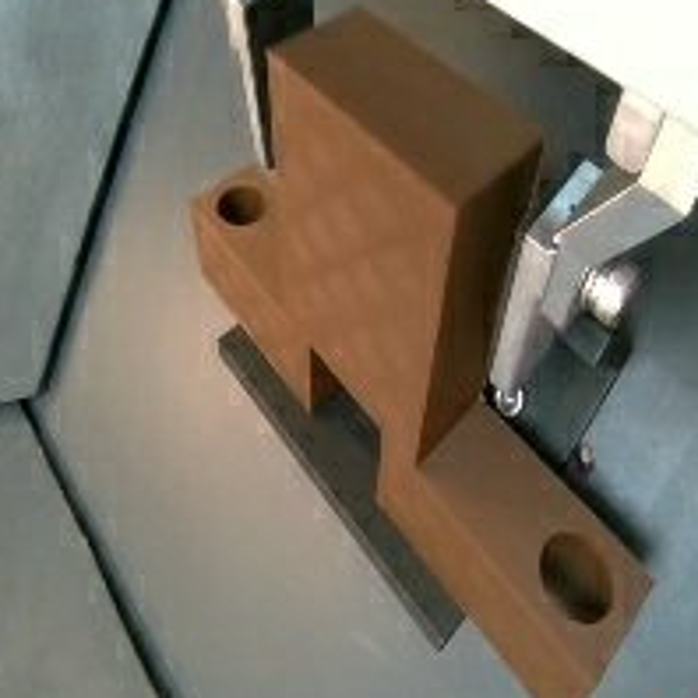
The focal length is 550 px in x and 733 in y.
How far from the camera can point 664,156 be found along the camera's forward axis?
84 mm

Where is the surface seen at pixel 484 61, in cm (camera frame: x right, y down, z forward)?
(5.0, -7.9, 19.9)

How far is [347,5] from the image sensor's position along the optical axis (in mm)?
234

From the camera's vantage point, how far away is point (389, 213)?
120 mm

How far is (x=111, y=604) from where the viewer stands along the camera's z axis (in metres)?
0.302

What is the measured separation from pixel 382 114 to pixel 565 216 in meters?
0.042

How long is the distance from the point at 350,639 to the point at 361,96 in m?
0.167

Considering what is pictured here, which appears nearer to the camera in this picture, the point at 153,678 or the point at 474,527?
the point at 474,527

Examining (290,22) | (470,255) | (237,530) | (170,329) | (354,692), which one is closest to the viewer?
(470,255)

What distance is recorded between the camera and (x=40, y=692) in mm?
281

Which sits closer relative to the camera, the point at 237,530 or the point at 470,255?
the point at 470,255

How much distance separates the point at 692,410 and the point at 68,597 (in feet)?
1.007

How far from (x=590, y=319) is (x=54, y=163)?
0.296 metres

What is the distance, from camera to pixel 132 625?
0.304 m

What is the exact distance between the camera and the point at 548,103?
186 millimetres

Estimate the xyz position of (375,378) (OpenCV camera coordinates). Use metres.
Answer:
(0.007, 0.006, 0.152)

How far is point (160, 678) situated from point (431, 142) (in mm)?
266

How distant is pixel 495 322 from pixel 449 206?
0.046 m

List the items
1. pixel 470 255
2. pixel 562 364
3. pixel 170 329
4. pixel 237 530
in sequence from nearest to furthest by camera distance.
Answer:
1. pixel 470 255
2. pixel 562 364
3. pixel 237 530
4. pixel 170 329

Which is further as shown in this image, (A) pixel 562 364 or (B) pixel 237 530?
(B) pixel 237 530

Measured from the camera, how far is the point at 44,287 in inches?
13.01

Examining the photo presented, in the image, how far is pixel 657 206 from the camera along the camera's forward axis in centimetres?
8.9

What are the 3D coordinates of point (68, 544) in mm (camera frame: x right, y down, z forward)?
(-161, 85, 318)
